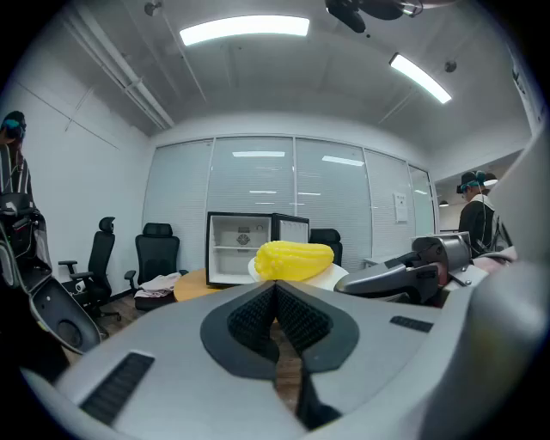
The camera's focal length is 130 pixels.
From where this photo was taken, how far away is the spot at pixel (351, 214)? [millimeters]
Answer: It's roughly 1512 mm from the lens.
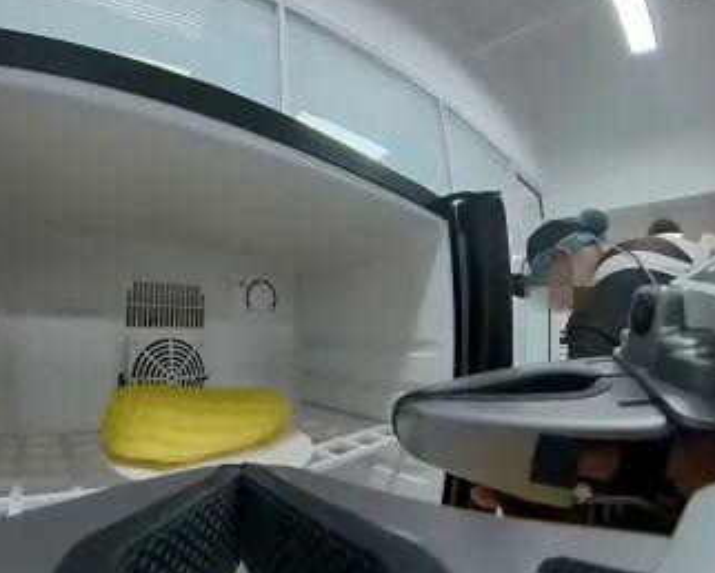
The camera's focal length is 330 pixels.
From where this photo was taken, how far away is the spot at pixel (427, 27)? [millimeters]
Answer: It's roughly 2024 mm from the lens.
